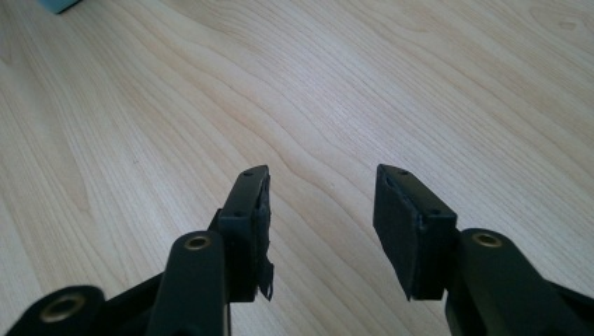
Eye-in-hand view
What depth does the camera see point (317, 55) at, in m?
0.199 m from the camera.

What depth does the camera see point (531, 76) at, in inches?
Roughly 7.1 in from the viewpoint.

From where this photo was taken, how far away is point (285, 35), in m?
Maybe 0.207 m.

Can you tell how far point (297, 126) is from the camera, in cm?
Looks like 18.3 cm.

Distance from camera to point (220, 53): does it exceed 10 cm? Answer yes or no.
yes

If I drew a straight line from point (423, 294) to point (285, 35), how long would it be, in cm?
approx 18.4 cm

